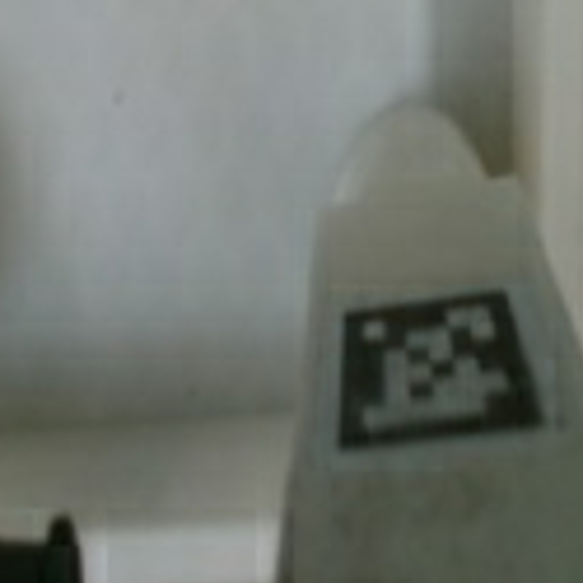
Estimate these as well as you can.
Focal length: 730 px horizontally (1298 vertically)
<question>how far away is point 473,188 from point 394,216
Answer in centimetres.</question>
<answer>1.2 centimetres.</answer>
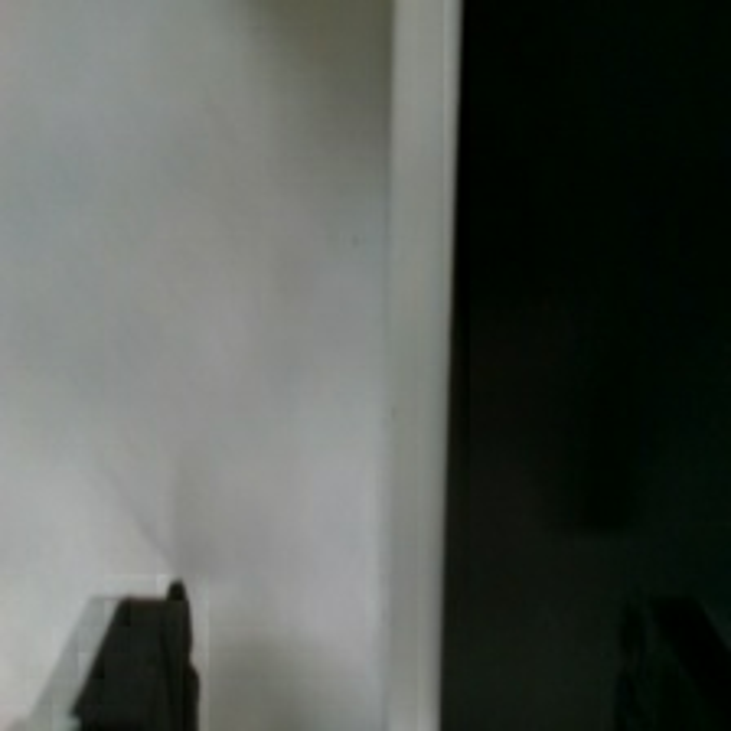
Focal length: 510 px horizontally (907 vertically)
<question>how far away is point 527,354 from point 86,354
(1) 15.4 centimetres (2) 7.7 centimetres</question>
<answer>2</answer>
